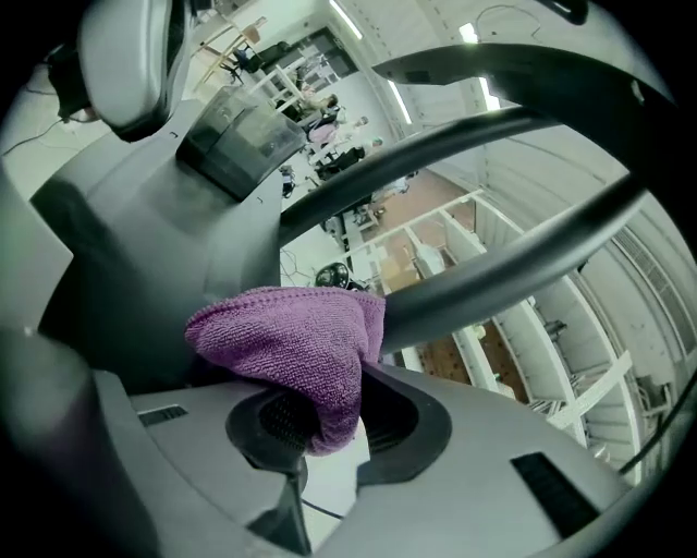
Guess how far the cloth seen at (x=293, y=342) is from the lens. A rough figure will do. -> about 7 cm
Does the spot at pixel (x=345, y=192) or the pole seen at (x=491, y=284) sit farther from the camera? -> the spot at pixel (x=345, y=192)
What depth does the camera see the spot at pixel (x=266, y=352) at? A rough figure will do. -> about 7 cm
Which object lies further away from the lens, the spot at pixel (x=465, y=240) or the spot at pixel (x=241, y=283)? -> the spot at pixel (x=465, y=240)
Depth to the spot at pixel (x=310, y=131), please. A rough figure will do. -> about 204 cm
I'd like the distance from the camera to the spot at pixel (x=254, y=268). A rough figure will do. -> about 16 cm
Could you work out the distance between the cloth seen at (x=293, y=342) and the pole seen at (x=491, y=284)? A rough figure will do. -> about 14 cm
